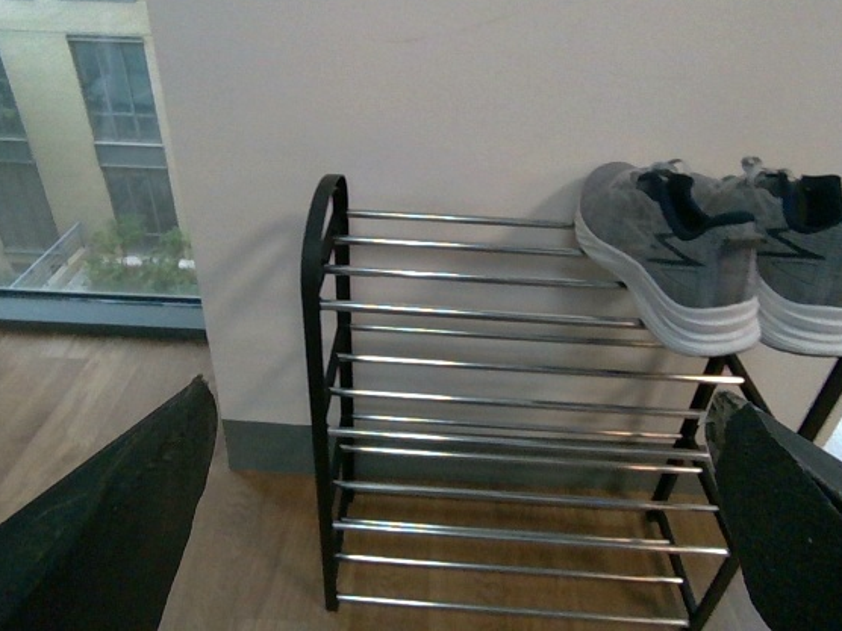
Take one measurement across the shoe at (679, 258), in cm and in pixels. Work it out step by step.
Physical size ≈ 13.2 cm
Opposite edges: (596, 260), (753, 257)
Apparent size = sqrt((753 - 596)^2 + (260 - 257)^2) = 157 px
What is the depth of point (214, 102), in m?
0.614
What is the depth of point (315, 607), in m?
0.767
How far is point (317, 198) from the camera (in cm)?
52.8
